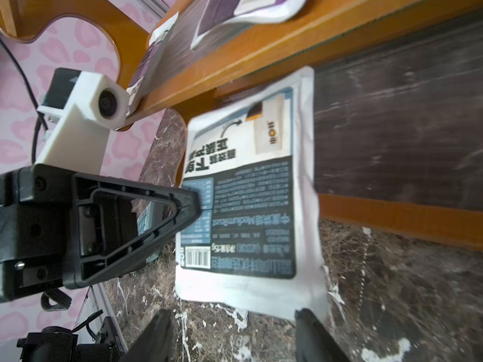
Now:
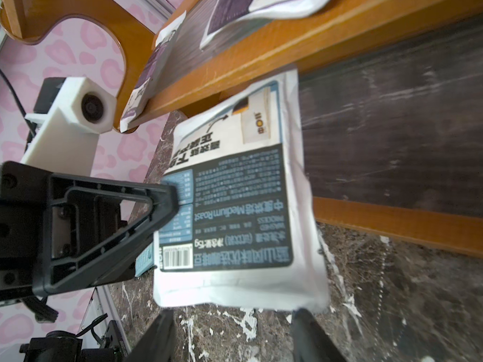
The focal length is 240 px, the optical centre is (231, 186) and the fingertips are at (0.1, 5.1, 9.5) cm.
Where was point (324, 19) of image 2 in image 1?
[299, 24]
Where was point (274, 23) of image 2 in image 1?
[256, 27]
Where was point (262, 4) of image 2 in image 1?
[245, 8]
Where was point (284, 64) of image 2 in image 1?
[266, 64]
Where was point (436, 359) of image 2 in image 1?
[411, 340]
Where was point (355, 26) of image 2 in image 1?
[324, 31]
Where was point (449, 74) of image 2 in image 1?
[427, 74]
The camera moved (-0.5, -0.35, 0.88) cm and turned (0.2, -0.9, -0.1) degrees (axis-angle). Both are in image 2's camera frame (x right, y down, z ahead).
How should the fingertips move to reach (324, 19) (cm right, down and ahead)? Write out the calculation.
Match in image 1: (299, 24)
Lens distortion: small
Corrected for the turn = (299, 24) rotated by (-0.2, 0.9, 0.1) degrees = (303, 25)
Shift in x = 303 − 324 = -21 px
Pixels from centre = 303 − 231 = 72 px
Depth = (focal length × move right − pixels from centre × move ahead) ÷ shift = (240 × (-0.5) − 72 × 0.88) ÷ (-21) = (-120 − 63.36) ÷ (-21) = -183.36 ÷ (-21) = 8.7 cm
Right of the camera ≈ 3.4 cm
Down from the camera ≈ -5.7 cm
Offset = (right, down, depth) − fingertips = (3.4, -5.7, 8.7) − (0.1, 5.1, 9.5) = (3.3, -10.8, -0.8) cm
Between the fingers? no
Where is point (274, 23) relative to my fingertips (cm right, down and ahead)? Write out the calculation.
Match in image 1: (256, 27)
Lens distortion: small
Corrected for the turn = (256, 27) rotated by (-0.2, 0.9, 0.1) degrees = (260, 28)
Shift in x = 260 − 274 = -14 px
Pixels from centre = 260 − 231 = 29 px
Depth = (focal length × move right − pixels from centre × move ahead) ÷ shift = (240 × (-0.5) − 29 × 0.88) ÷ (-14) = (-120 − 25.52) ÷ (-14) = -145.52 ÷ (-14) = 10.4 cm
Right of the camera ≈ 1.9 cm
Down from the camera ≈ -6.6 cm
Offset = (right, down, depth) − fingertips = (1.9, -6.6, 10.4) − (0.1, 5.1, 9.5) = (1.8, -11.7, 0.9) cm
Between the fingers? no
